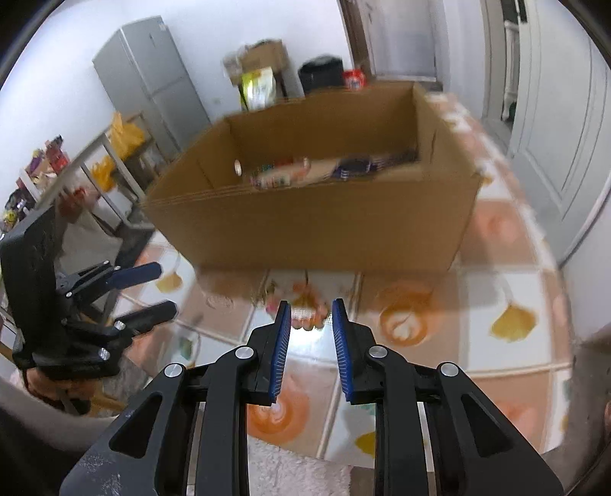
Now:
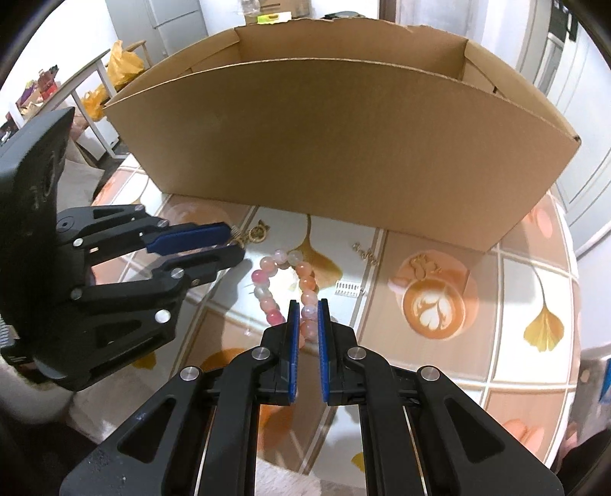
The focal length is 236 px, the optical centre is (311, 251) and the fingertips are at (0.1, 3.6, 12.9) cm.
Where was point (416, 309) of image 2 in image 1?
[390, 326]
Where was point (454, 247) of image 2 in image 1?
[419, 273]
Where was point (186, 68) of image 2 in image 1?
[195, 161]
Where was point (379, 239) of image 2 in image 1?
[357, 280]
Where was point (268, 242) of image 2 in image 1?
[277, 294]
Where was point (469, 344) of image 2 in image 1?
[439, 345]
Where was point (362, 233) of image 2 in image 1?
[345, 278]
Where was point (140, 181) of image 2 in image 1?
[172, 257]
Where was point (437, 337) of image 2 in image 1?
[409, 344]
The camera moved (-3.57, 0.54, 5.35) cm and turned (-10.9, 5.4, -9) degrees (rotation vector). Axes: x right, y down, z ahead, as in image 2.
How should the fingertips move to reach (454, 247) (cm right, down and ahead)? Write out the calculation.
Same point in image 1: (419, 273)
Lens distortion: too large to triangulate
Depth ≈ 14.5 cm
Right of the camera ≈ 10.1 cm
Down from the camera ≈ -0.3 cm
From the fingertips = (right, down, depth) - fingertips = (10.1, -0.3, 14.5) - (0.1, 3.6, 12.9) = (10.0, -3.9, 1.6) cm
If I closed now, would that point be between the fingertips? no
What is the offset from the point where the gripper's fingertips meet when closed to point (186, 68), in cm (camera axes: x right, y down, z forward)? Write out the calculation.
Same point in image 1: (195, 161)
Lens distortion: too large to triangulate
Depth ≈ 14.1 cm
Right of the camera ≈ -11.3 cm
Down from the camera ≈ -16.6 cm
From the fingertips = (right, down, depth) - fingertips = (-11.3, -16.6, 14.1) - (0.1, 3.6, 12.9) = (-11.4, -20.2, 1.2) cm
If I closed now, would that point be between the fingertips? no
